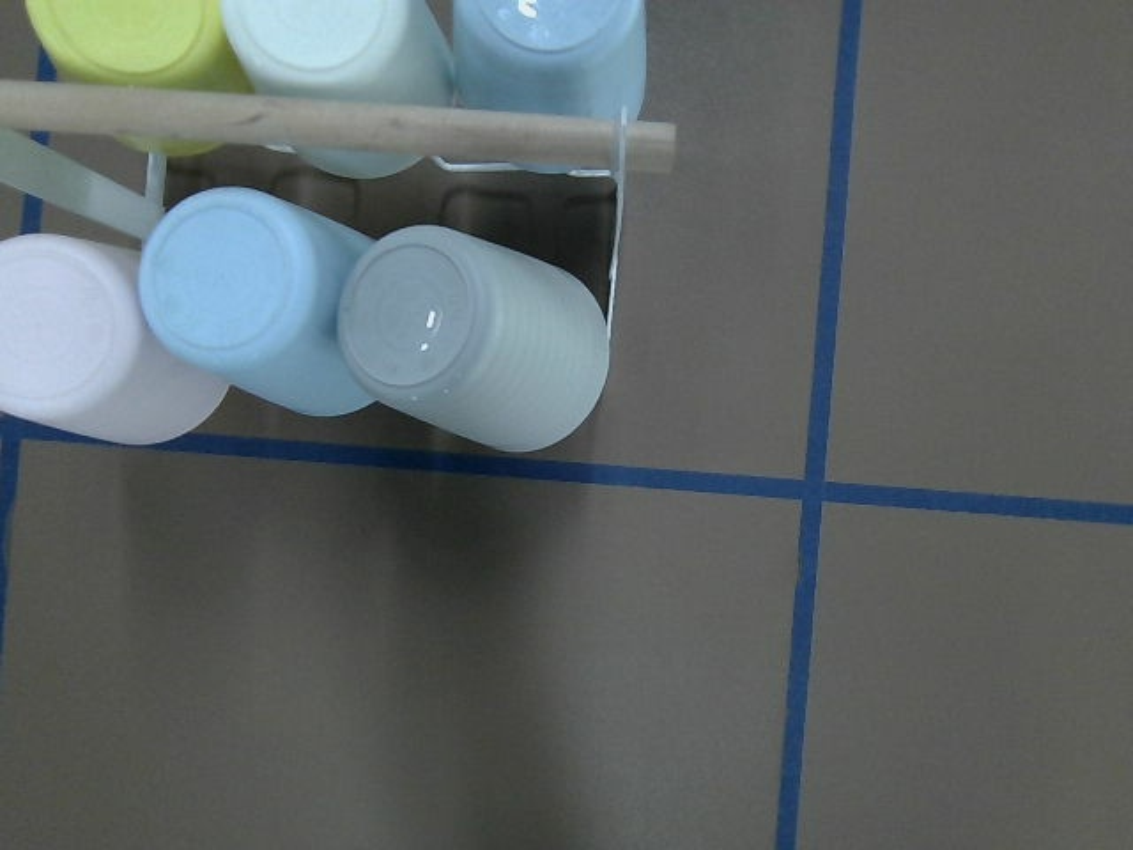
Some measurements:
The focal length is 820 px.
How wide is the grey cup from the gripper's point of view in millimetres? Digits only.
61
